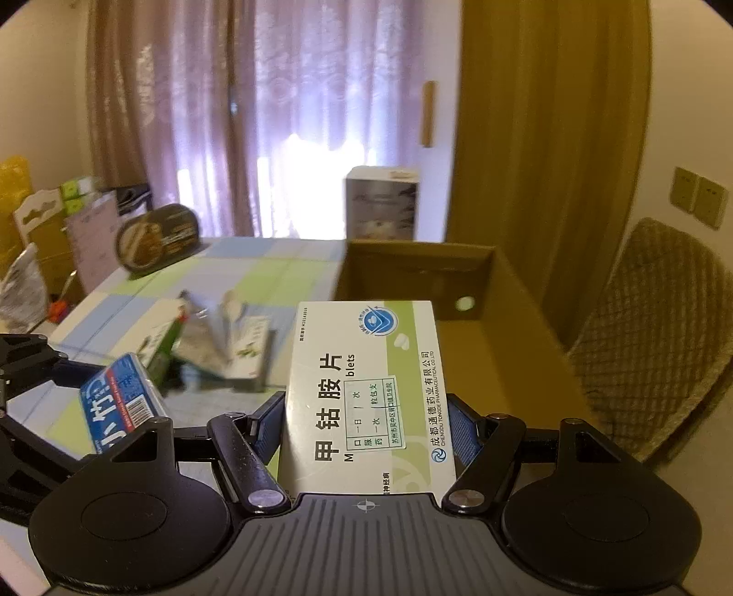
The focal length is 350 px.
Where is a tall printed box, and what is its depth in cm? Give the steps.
Location: (380, 204)
Endpoints: (344, 203), (417, 203)
Span in pixels = 417 - 344 = 73 px
Real span ≈ 13.1 cm
Distance from the camera = focal length * real span / span in pixels = 350 * 13.1 / 73 = 62.8 cm
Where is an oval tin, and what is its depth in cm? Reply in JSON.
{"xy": [158, 239], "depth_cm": 64.5}
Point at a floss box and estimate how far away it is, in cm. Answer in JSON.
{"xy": [122, 404], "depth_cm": 16.1}
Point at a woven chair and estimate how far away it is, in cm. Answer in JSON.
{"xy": [651, 339], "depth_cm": 52.9}
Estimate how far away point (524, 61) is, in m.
0.514
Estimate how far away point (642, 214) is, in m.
0.618
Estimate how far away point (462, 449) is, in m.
0.111
